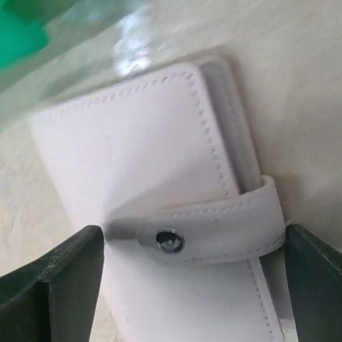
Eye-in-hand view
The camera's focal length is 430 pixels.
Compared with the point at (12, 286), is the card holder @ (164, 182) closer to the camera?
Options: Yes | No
No
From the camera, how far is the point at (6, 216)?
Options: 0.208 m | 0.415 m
0.208 m
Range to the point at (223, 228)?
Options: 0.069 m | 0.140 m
0.140 m
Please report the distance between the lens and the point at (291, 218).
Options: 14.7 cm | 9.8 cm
14.7 cm
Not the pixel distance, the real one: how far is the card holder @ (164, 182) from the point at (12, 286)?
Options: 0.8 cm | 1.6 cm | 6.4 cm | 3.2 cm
6.4 cm
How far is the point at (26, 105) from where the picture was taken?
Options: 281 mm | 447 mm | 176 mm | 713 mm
176 mm
